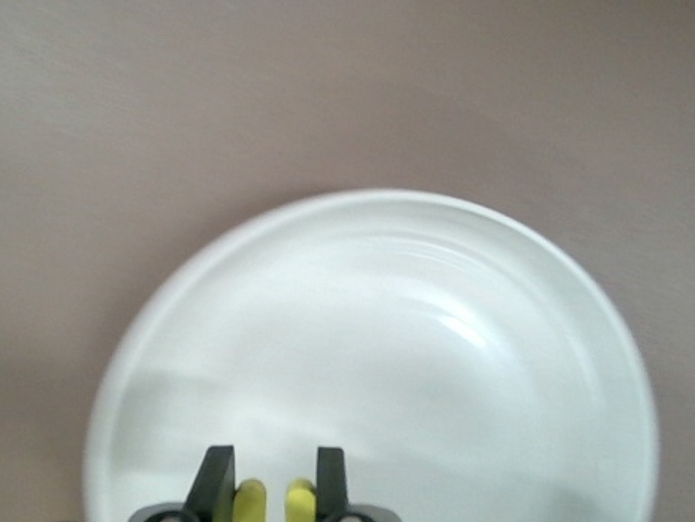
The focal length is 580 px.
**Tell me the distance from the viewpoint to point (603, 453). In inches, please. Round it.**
9 in

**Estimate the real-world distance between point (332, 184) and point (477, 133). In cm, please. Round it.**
6 cm

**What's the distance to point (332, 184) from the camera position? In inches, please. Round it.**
8 in

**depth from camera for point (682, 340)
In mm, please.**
242 mm

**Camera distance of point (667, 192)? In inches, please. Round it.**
9 in

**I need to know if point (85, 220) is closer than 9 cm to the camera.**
no

